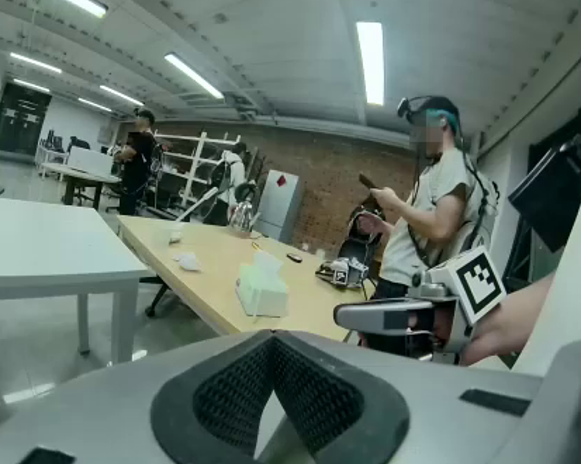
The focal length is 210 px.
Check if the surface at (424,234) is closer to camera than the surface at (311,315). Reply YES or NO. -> NO.
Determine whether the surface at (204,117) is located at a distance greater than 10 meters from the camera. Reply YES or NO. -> NO.
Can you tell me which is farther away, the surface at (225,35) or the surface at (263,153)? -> The surface at (263,153) sits farther back.
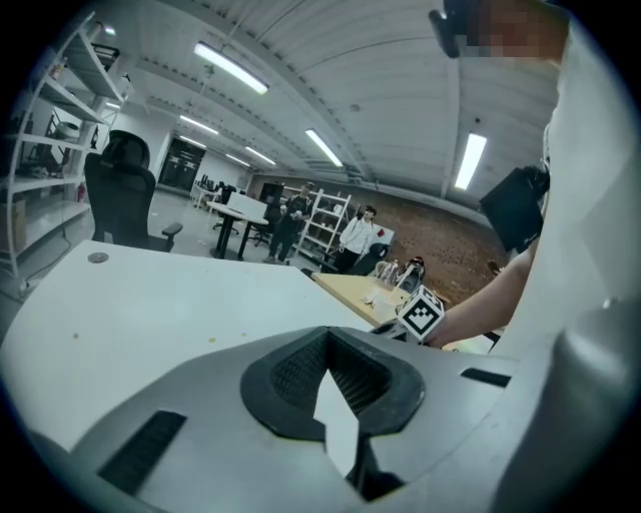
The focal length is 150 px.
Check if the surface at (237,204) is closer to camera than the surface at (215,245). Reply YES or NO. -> YES.
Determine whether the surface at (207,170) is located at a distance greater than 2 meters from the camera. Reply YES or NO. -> YES.
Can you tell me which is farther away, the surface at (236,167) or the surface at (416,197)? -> The surface at (236,167) sits farther back.
